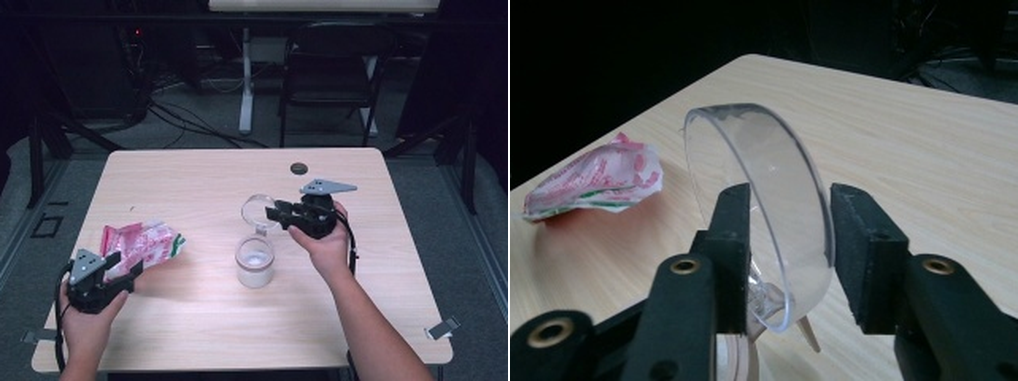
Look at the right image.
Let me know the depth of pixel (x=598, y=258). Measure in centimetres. roughly 32.9 centimetres
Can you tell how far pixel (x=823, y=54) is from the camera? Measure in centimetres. roughly 151.3 centimetres
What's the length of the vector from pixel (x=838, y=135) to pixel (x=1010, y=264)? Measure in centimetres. roughly 20.6 centimetres
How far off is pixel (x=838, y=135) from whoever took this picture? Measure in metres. roughly 0.386 metres
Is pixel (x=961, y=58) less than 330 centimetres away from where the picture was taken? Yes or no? yes
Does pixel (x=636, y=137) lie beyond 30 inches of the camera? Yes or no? no
